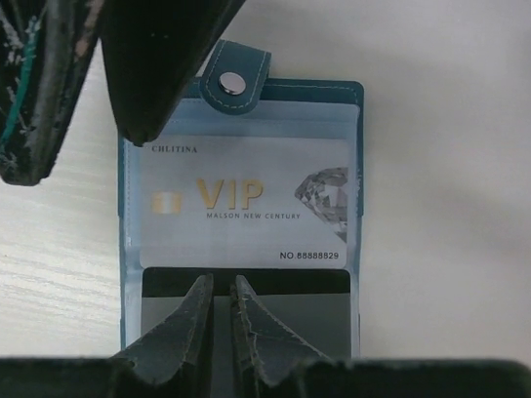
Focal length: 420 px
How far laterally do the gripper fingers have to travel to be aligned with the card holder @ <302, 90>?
34 mm to the right.
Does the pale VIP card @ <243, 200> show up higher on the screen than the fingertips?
Yes.
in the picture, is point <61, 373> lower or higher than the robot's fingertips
Lower.
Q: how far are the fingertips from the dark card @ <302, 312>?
42 mm.
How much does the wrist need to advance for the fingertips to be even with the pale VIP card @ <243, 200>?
38 mm.
